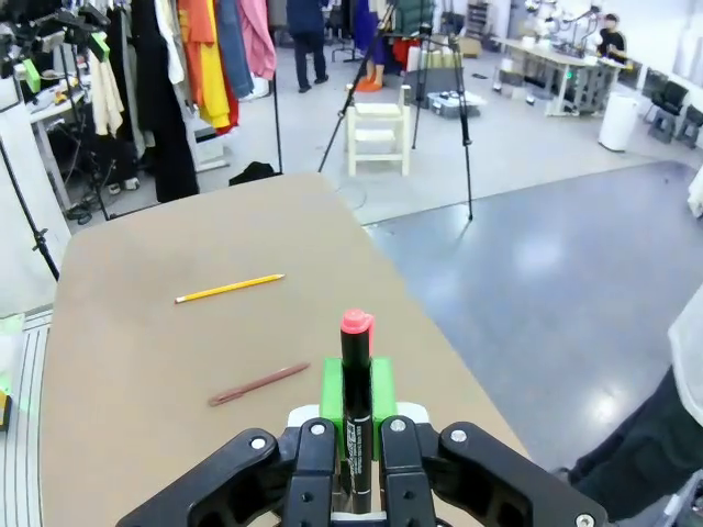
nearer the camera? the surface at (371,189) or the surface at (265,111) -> The surface at (371,189).
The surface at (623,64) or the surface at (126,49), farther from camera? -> The surface at (623,64).
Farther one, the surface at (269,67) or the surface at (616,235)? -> The surface at (616,235).
